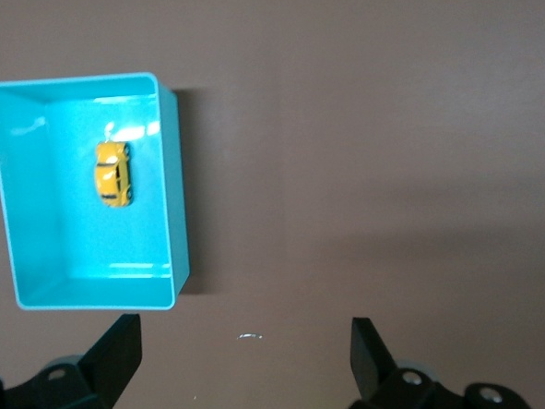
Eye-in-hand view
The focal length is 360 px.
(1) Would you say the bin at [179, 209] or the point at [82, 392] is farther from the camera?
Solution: Looks like the bin at [179, 209].
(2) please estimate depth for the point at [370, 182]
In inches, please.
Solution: I'd say 21.9 in.
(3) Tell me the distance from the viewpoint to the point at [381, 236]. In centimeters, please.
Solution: The depth is 56.8 cm.
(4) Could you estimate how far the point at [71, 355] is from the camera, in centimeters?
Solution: 64.0 cm or so.
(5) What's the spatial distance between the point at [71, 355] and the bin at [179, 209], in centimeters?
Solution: Looks like 35.7 cm.
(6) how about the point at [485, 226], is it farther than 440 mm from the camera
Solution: yes
